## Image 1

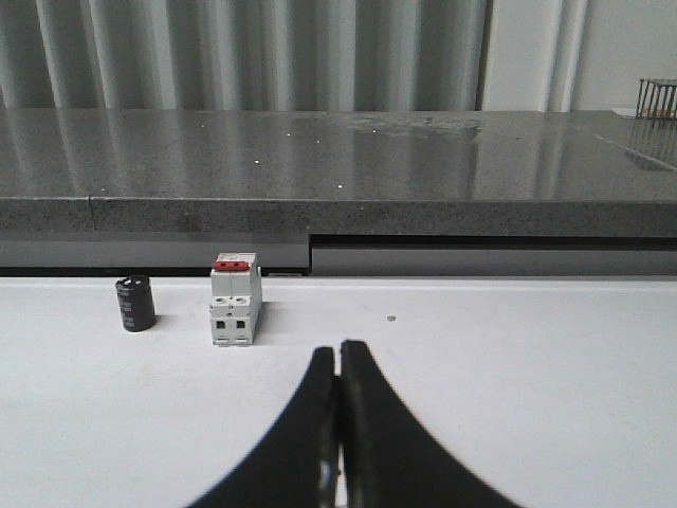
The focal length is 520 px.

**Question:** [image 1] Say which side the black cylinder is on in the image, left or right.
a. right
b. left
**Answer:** b

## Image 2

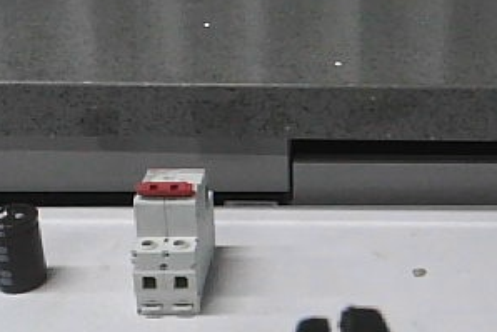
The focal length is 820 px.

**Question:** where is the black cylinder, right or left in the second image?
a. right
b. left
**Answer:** b

